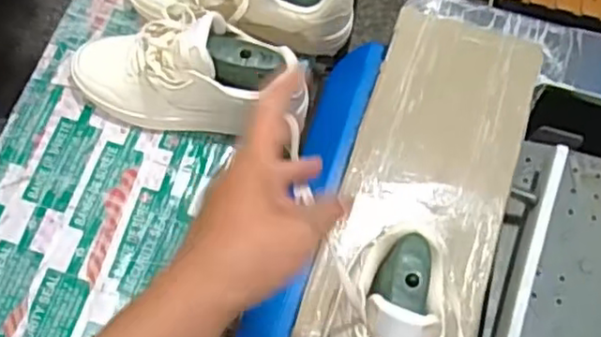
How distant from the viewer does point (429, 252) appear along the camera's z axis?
0.528 meters

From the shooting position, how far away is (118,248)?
71.0 centimetres

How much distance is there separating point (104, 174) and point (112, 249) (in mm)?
90

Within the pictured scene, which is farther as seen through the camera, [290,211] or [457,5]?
[457,5]

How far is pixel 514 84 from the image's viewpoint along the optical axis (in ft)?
2.311

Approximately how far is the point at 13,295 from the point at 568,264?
593 mm

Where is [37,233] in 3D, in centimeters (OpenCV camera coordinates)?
(-29.4, 7.3, 71.7)

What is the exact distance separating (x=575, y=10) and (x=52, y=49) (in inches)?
26.87

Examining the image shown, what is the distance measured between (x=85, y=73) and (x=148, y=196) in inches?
6.26

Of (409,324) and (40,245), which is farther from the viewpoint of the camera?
(40,245)

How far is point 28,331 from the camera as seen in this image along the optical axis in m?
0.681

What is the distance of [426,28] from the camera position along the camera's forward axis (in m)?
0.726

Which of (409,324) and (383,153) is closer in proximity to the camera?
(409,324)

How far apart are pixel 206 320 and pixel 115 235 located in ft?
1.332

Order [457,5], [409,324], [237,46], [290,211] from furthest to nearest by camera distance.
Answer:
[457,5]
[237,46]
[409,324]
[290,211]

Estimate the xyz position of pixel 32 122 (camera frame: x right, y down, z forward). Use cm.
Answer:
(-32.0, -5.5, 76.2)

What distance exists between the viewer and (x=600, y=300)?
0.689 m

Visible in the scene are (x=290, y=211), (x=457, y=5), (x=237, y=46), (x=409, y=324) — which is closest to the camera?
(x=290, y=211)

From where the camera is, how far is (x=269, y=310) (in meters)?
0.688

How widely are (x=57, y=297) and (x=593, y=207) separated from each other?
589 mm

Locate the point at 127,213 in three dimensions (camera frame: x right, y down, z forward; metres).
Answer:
(-0.195, 0.051, 0.725)

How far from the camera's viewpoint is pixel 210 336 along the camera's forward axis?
344 mm

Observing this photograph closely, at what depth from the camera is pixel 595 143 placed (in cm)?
73.8
